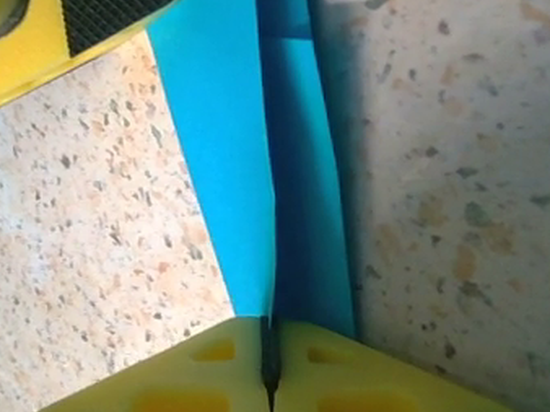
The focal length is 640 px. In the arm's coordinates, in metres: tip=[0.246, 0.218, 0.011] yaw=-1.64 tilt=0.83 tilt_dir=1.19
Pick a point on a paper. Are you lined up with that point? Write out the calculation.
Paper: pixel (230, 48)
Spot straight below the gripper: (308, 335)
Gap right in the picture ≈ -0.011 m
Gap up in the picture ≈ 0.044 m
Picture right, in the arm's axes = (cos(yaw), sin(yaw)) = (cos(-1.64), sin(-1.64)) = (-0.069, -0.998)
Picture up, in the arm's axes = (-sin(yaw), cos(yaw)) = (0.998, -0.069)
Move = gap right × picture right + gap up × picture up = -0.011 × (-0.069, -0.998) + 0.044 × (0.998, -0.069) = (0.045, 0.008) m
Target = tip + move = (0.246, 0.218) + (0.045, 0.008) = (0.291, 0.226) m
Length of the move = √(0.045² + 0.008²) = 0.046 m
Lined up (within 0.02 m)? 0.046 ≥ 0.02, so no
